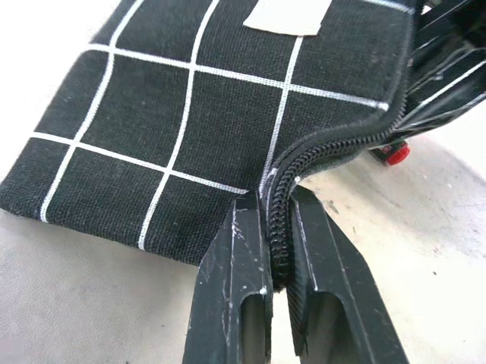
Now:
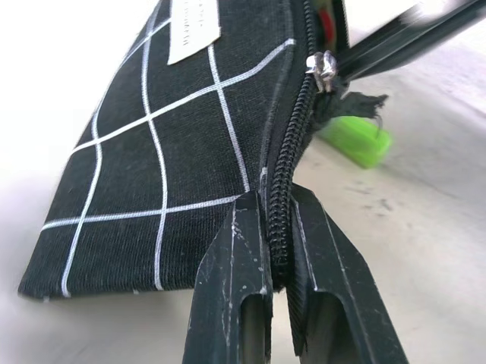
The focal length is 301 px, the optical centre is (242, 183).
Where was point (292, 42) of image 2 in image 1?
moved
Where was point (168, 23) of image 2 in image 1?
out of view
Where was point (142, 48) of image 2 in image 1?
out of view
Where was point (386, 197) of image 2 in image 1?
hidden
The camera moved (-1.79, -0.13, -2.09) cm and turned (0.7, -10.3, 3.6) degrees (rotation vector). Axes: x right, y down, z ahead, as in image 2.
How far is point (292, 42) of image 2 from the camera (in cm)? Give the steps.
Match in image 1: it moved, so can't triangulate
Depth by eye ≈ 10.2 cm
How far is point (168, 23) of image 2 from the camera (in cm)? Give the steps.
Match in image 1: out of view, so can't triangulate
Depth by eye ≈ 15.9 cm
